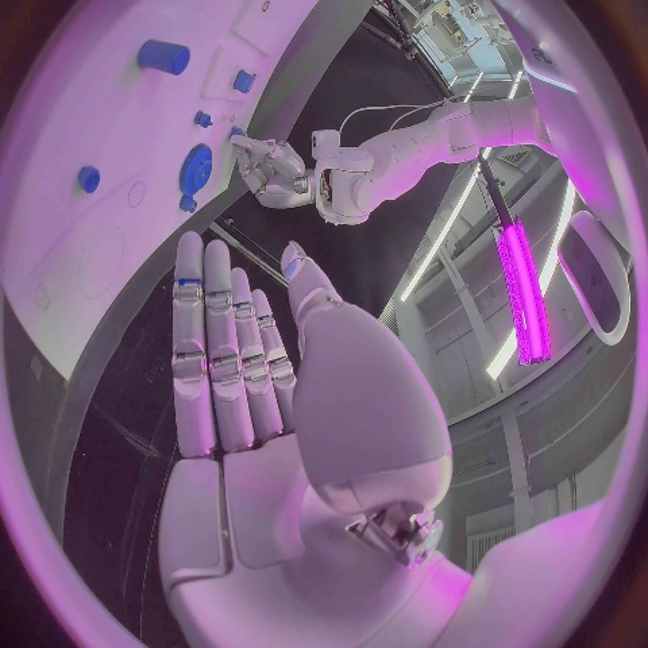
The nearer to the camera, of the surface at <375, 236> and the surface at <236, 137>, is the surface at <236, 137>.
The photo places the surface at <443, 189> at a depth of 1084 mm.
From the viewpoint of this photo, the surface at <452, 330> is 2277 mm away.
